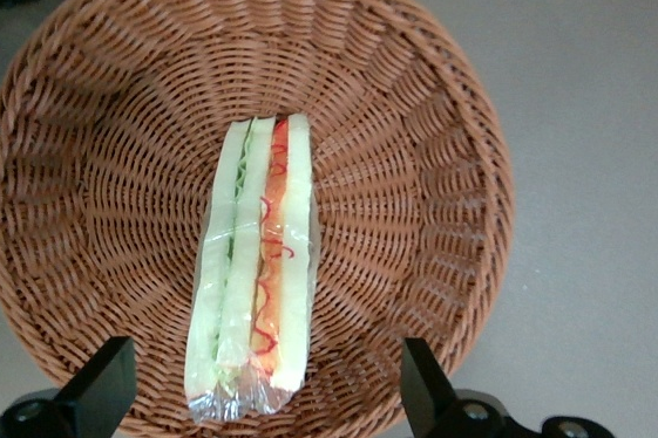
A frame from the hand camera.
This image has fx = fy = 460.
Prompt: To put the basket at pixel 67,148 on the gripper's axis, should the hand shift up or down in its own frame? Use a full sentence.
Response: In gripper coordinates, the vertical direction toward the basket at pixel 67,148 is up.

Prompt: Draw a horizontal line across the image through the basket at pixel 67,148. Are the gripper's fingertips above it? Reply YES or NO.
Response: NO.

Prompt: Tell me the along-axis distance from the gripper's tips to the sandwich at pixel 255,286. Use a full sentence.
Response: The along-axis distance from the fingertips to the sandwich at pixel 255,286 works out to 3.7 cm.

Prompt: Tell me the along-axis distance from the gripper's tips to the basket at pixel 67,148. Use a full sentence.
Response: The along-axis distance from the fingertips to the basket at pixel 67,148 works out to 12.2 cm.

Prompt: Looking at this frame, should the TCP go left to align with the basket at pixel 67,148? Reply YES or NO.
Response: YES

